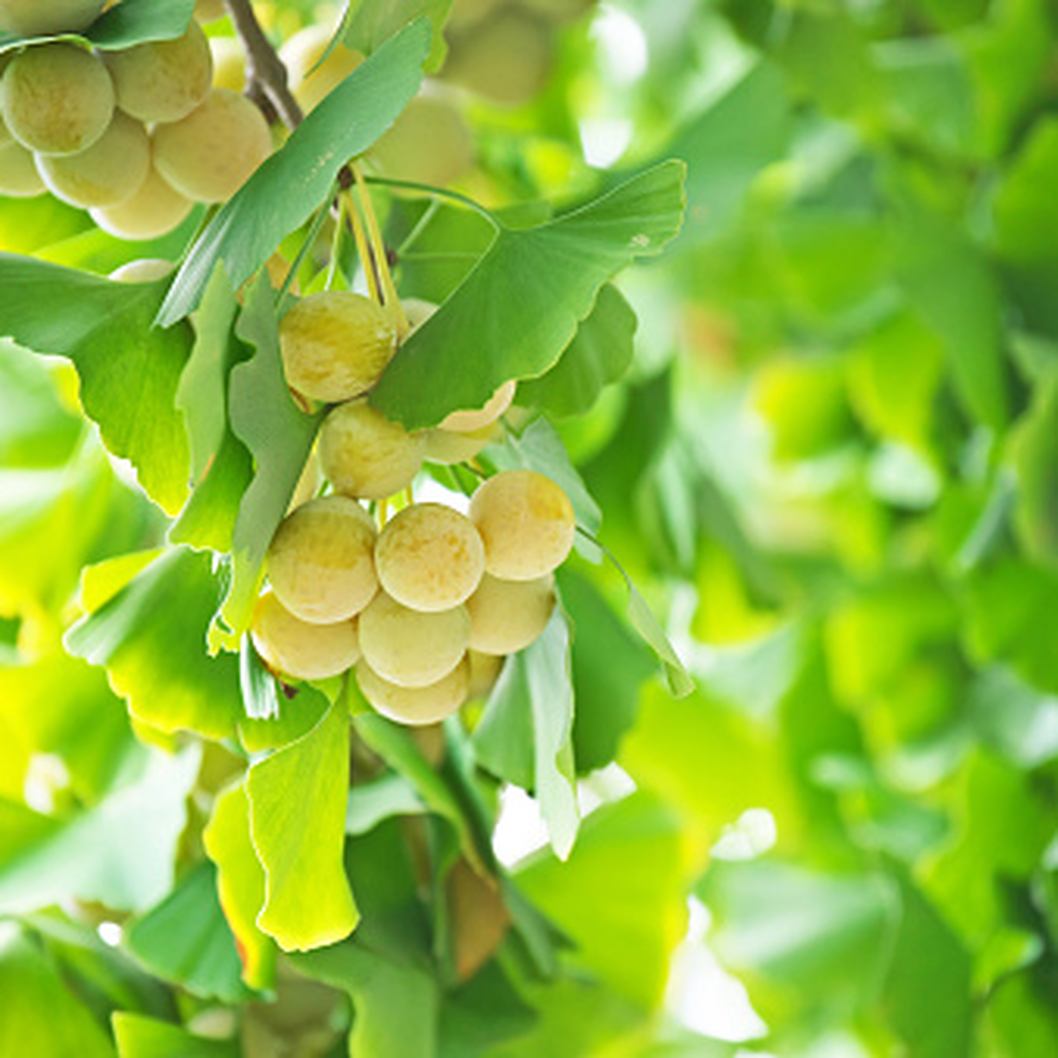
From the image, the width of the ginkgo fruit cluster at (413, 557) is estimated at 0.062 metres.
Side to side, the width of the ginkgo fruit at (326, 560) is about 0.021 metres.
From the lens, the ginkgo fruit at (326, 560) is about 0.482 metres away.
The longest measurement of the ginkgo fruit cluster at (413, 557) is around 0.088 metres.
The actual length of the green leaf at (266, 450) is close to 0.071 metres.
